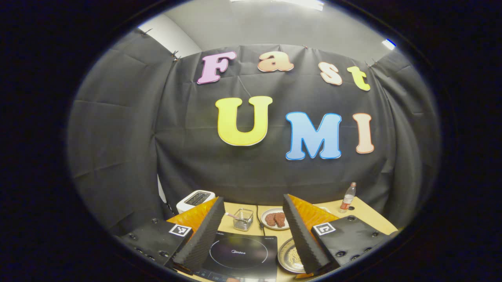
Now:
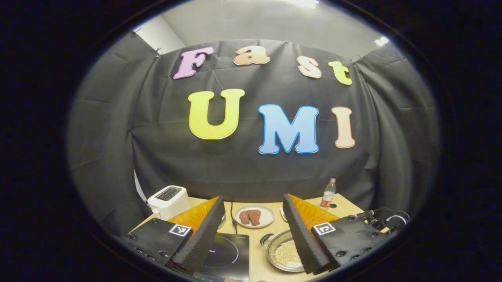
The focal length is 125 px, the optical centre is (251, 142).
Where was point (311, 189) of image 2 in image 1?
[333, 192]
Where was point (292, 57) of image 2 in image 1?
[314, 64]
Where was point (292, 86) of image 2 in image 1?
[316, 93]
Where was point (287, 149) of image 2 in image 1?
[312, 155]
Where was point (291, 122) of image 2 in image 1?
[316, 129]
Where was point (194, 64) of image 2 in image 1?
[218, 69]
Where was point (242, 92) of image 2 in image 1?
[270, 100]
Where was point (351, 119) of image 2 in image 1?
[371, 125]
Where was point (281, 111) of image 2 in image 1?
[307, 118]
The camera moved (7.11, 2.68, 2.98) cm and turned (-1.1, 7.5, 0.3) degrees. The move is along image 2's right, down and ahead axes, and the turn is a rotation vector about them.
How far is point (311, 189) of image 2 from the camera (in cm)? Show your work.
Same point in image 1: (333, 192)
Lens distortion: too large to triangulate
Estimated depth: about 72.3 cm
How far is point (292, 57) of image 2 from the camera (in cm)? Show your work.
Same point in image 1: (314, 64)
Lens distortion: too large to triangulate
Estimated depth: about 67.5 cm
